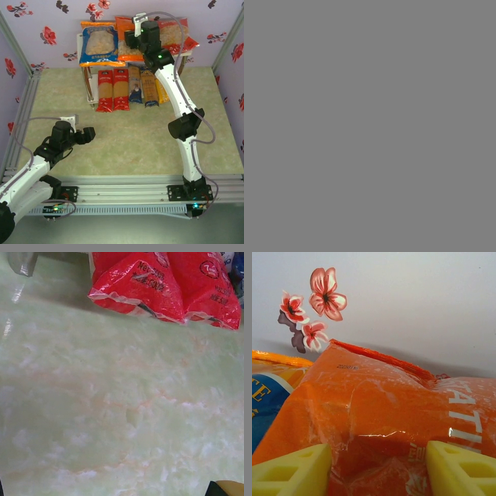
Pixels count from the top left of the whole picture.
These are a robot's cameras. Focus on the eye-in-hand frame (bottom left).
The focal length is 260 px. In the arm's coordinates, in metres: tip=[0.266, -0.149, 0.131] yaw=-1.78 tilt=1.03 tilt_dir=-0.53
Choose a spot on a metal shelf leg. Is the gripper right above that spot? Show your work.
Metal shelf leg: pixel (23, 257)
Going straight down, the gripper lands at: (31, 495)
Error right in the picture: about -0.042 m
Error up in the picture: about 0.206 m
Picture right, in the arm's axes = (cos(yaw), sin(yaw)) = (cos(-1.78), sin(-1.78)) = (-0.208, -0.978)
Picture up, in the arm's axes = (-sin(yaw), cos(yaw)) = (0.978, -0.208)
Move = error right * picture right + error up * picture up = -0.042 * (-0.208, -0.978) + 0.206 * (0.978, -0.208) = (0.210, -0.002) m
Target = tip + move = (0.266, -0.149) + (0.210, -0.002) = (0.476, -0.151) m
Distance to move = sqrt(0.210^2 + (-0.002)^2) = 0.210 m
Lined up (within 0.02 m)? 0.210 >= 0.02, so no
